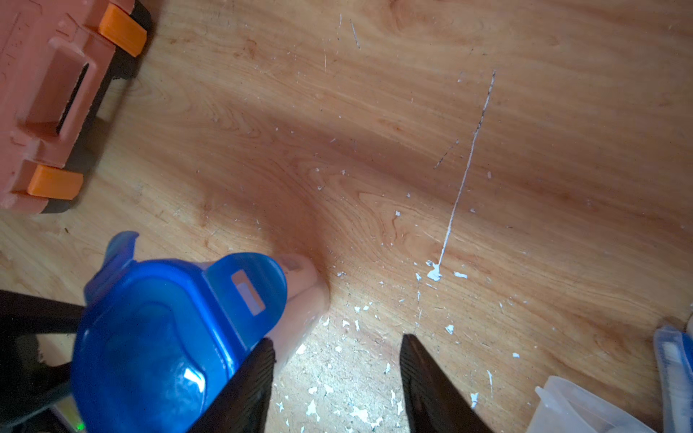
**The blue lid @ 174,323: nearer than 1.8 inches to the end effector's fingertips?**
Nope.

